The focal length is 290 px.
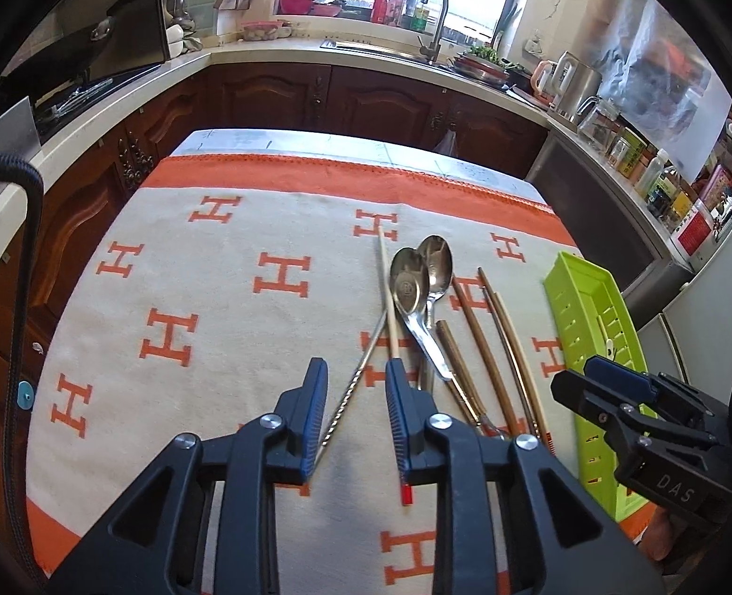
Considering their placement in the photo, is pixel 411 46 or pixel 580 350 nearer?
pixel 580 350

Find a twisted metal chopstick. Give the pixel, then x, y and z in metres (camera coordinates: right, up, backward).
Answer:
(346,396), at (-0.013, -0.067, -0.188)

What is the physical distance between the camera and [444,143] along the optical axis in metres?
0.80

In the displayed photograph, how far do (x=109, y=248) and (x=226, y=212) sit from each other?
0.14m

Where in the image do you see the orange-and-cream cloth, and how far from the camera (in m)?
[215,322], 0.199 m

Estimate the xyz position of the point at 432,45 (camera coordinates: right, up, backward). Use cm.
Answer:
(28.2, 102.2, -82.0)

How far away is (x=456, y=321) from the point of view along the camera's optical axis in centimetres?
24.7

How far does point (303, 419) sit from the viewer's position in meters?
0.08

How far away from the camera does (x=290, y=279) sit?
0.24m

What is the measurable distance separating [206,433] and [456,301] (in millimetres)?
232

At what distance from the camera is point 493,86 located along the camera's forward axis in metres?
0.76

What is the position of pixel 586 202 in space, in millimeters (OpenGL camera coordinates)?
(635, 264, -614)

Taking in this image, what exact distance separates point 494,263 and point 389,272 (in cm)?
14.4

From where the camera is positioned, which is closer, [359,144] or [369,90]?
[359,144]

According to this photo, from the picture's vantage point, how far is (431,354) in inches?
8.45

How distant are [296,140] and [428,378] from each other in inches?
15.09

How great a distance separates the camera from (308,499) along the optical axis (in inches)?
5.68

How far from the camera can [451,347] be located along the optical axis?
0.22 metres

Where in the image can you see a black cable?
[22, 275]

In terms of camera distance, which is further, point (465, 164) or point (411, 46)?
point (411, 46)

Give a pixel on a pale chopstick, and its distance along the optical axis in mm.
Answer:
(389, 312), 230 mm
